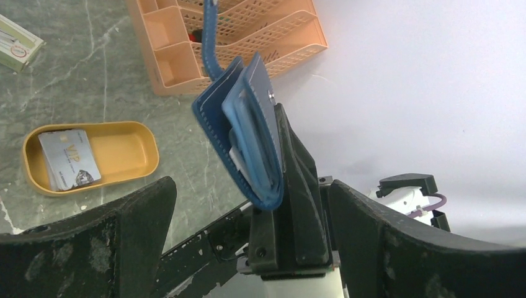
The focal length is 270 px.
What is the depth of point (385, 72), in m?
0.64
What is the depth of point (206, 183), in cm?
61.2
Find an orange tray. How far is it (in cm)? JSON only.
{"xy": [123, 145], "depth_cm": 49.0}
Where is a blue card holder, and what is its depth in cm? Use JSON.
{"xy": [232, 108], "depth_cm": 13.0}
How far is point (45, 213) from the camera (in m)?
0.39
